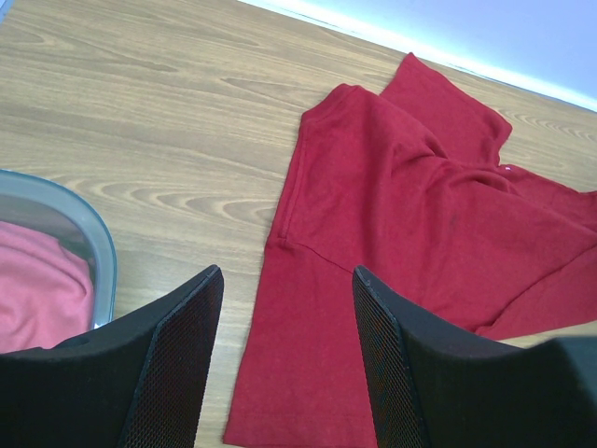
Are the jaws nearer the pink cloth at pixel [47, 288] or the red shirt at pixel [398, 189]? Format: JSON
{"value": "pink cloth"}

